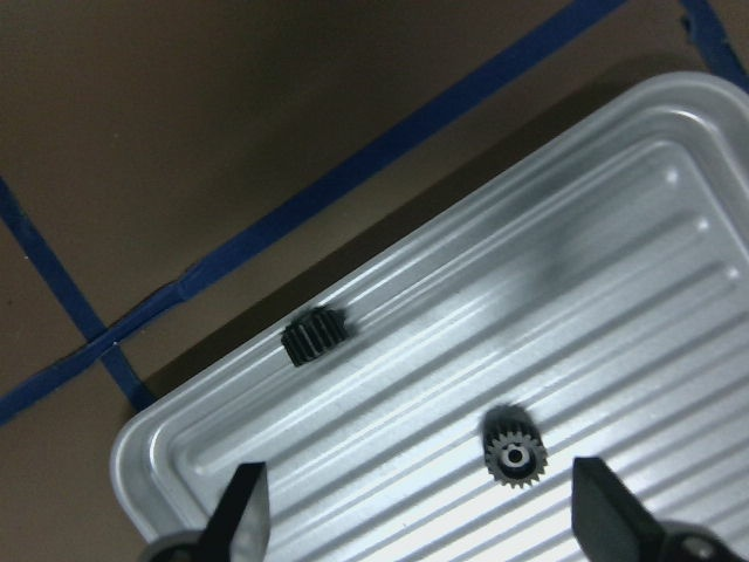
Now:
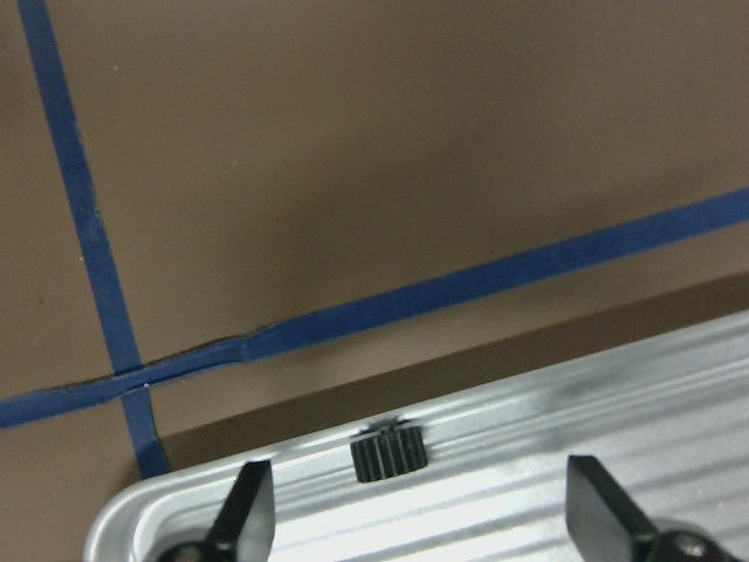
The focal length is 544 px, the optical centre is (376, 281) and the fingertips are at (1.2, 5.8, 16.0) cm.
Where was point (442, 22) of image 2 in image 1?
out of view
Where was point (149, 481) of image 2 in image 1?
[140, 415]
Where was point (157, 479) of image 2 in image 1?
[146, 411]
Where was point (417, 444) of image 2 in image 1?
[337, 322]
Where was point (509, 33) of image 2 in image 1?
out of view
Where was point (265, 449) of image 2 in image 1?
[219, 363]
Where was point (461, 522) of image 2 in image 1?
[398, 374]
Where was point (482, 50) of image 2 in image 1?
out of view
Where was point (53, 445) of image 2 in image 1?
[62, 412]
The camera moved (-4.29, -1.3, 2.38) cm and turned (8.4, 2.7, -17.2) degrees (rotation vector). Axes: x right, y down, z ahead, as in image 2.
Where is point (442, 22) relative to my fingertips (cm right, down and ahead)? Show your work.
Match in image 1: out of view, so can't triangulate
Depth ≈ 17.9 cm
Right of the camera = (x − centre x) × depth ÷ focal length = (442 − 376) × 17.9 ÷ 544 = 2.2 cm
Down from the camera = (y − centre y) × depth ÷ focal length = (22 − 281) × 17.9 ÷ 544 = -8.5 cm
Offset = (right, down, depth) − fingertips = (2.2, -8.5, 17.9) − (1.2, 5.8, 16.0) = (1.0, -14.3, 1.9) cm
Would closing now pinch that exact spot? no
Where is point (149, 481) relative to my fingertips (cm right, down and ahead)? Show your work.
Match in image 1: (140, 415)
Lens distortion: small
With the camera's turn undone = (140, 415) rotated by (-8.4, -2.7, 17.2) degrees = (56, 420)
Disparity in x = 56 − 149 = -93 px
Pixels from centre = 56 − 376 = -320 px
Depth = (focal length × move right − pixels from centre × move ahead) ÷ disparity = (544 × (-4.29) − (-320) × 2.38) ÷ (-93) = (-2333.76 − (-761.6)) ÷ (-93) = -1572.16 ÷ (-93) = 16.9 cm
Right of the camera = (x − centre x) × depth ÷ focal length = (149 − 376) × 16.9 ÷ 544 = -7.1 cm
Down from the camera = (y − centre y) × depth ÷ focal length = (481 − 281) × 16.9 ÷ 544 = 6.2 cm
Offset = (right, down, depth) − fingertips = (-7.1, 6.2, 16.9) − (1.2, 5.8, 16.0) = (-8.3, 0.4, 0.9) cm
Would closing now pinch that exact spot? no
